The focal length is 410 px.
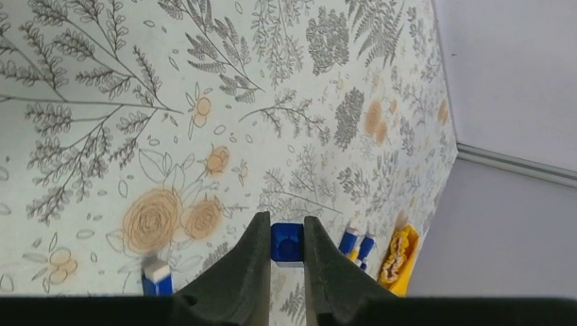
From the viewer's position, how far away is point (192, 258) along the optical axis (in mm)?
264

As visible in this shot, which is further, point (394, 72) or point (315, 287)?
point (394, 72)

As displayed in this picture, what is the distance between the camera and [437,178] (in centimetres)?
79.6

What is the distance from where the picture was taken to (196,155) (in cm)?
24.3

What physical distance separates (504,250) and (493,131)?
25.1 centimetres

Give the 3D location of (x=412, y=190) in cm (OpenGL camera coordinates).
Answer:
(20.6, -4.7, -67.0)

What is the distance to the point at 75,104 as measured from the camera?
0.175m

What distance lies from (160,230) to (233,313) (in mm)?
185

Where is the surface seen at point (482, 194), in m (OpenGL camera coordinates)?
(0.435, -0.071, -0.898)

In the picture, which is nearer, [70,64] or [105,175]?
[70,64]

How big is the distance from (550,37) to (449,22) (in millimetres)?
131

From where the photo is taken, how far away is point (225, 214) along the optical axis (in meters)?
0.280

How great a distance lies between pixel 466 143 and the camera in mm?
925

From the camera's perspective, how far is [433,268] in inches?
34.67

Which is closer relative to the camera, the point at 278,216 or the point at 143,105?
the point at 143,105

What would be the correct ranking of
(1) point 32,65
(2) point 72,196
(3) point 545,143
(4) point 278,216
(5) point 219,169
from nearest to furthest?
1. (1) point 32,65
2. (2) point 72,196
3. (5) point 219,169
4. (4) point 278,216
5. (3) point 545,143

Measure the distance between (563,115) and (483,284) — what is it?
0.376 meters

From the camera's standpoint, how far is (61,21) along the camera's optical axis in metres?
0.162

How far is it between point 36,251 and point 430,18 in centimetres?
50.0

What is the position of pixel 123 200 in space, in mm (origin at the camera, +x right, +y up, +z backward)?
(-84, -19, -208)

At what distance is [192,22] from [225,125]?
2.62 inches

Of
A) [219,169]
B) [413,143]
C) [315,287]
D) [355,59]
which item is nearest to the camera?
[315,287]

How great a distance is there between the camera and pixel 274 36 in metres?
0.272
